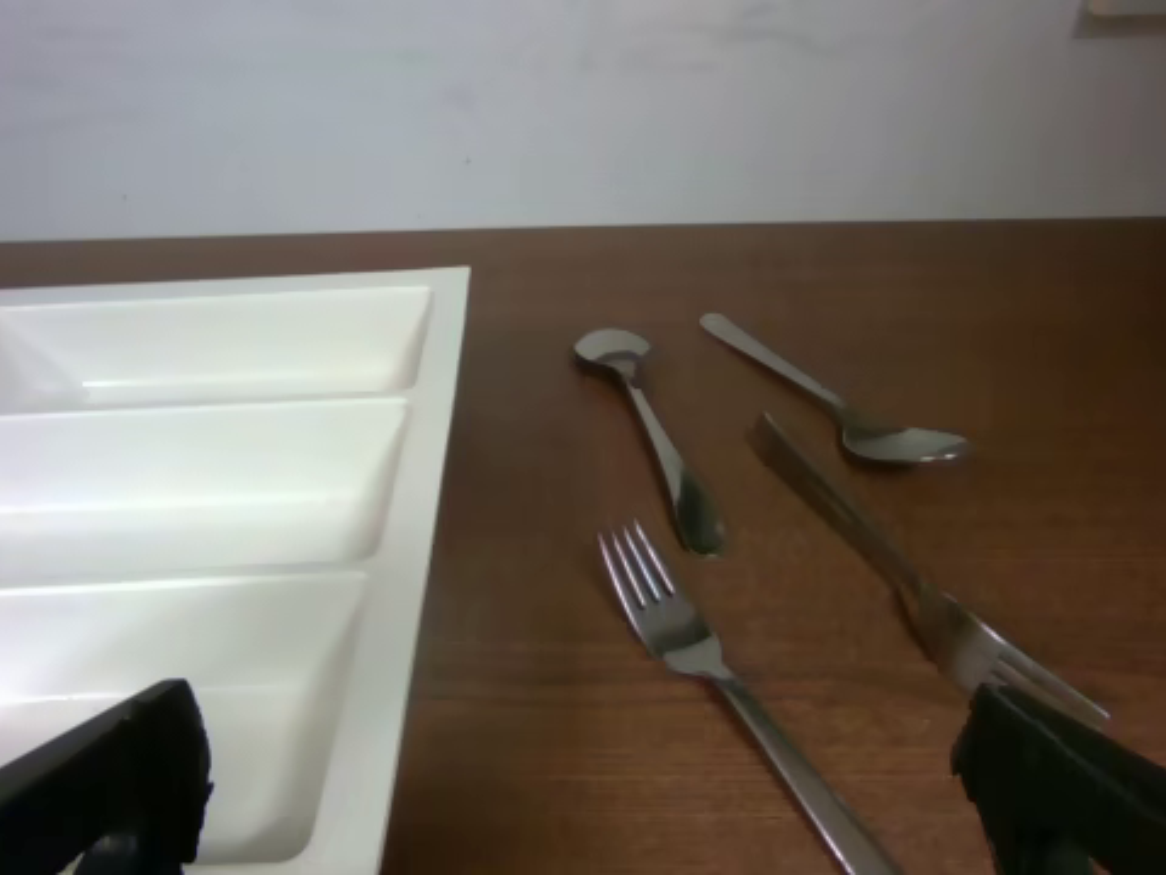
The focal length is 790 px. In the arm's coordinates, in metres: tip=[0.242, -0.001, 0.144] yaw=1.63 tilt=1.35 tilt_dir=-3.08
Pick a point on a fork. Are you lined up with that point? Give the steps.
Fork: at (734, 693)
Going straight down, the gripper lands: below the image
Offset right in the image: about 0.050 m
Offset up in the image: about 0.109 m
Image right, in the arm's axes = (cos(yaw), sin(yaw)) = (cos(1.63), sin(1.63)) = (-0.059, 0.998)
Image up, in the arm's axes = (-sin(yaw), cos(yaw)) = (-0.998, -0.059)
Move = offset right * image right + offset up * image up = 0.050 * (-0.059, 0.998) + 0.109 * (-0.998, -0.059) = (-0.112, 0.043) m
Goal = tip + move = (0.242, -0.001) + (-0.112, 0.043) = (0.130, 0.042) m
Length of the move = sqrt((-0.112)^2 + 0.043^2) = 0.120 m
Lined up (within 0.02 m)? 0.120 >= 0.02, so no
